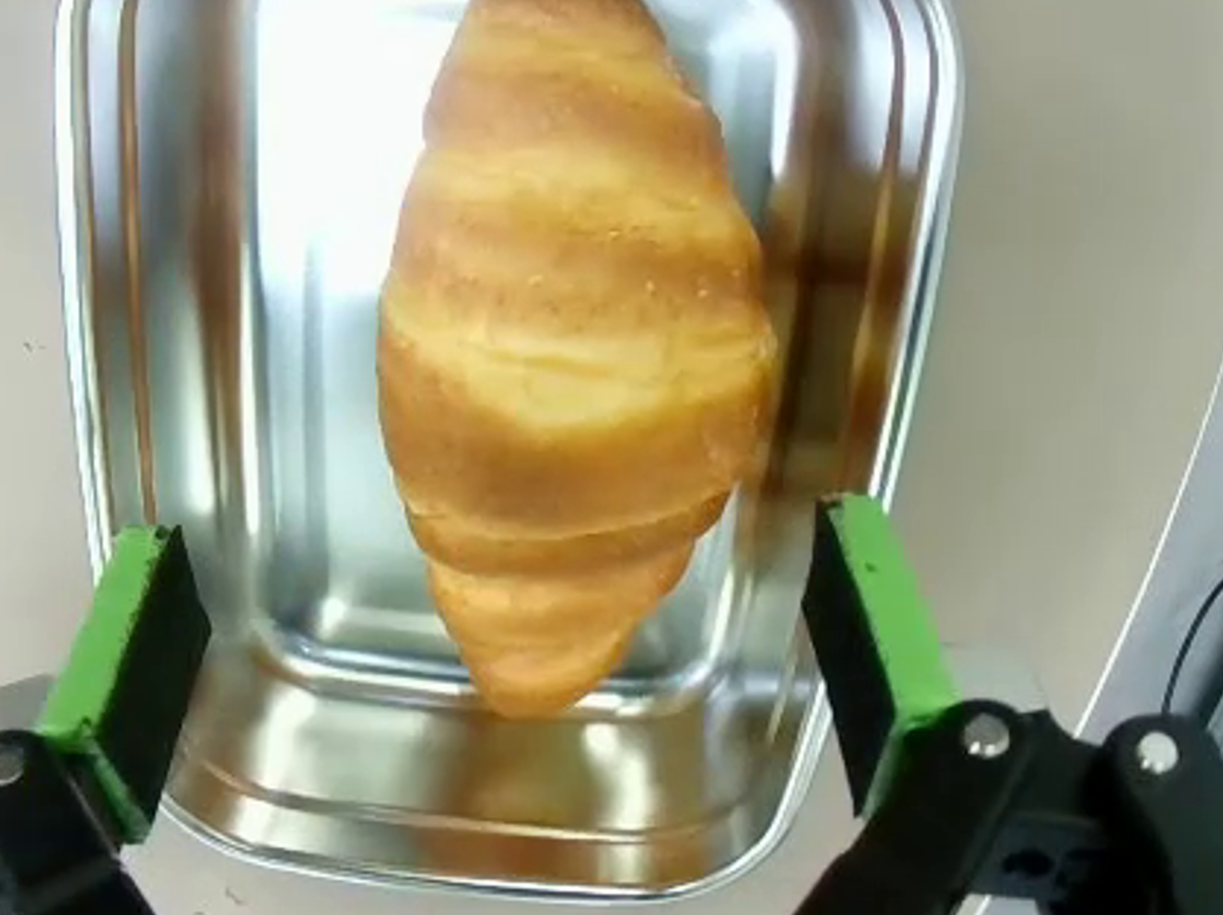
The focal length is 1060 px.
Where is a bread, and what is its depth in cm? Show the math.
Position in the image: (576, 341)
Opposite edges: (379, 325), (769, 325)
Apparent size = 769 − 379 = 390 px
Physical size ≈ 6.1 cm
Depth = focal length × physical size / apparent size = 1060 × 6.1 / 390 = 16.6 cm
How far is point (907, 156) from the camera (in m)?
0.142
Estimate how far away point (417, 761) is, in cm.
21.2
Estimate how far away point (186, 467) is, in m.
0.191
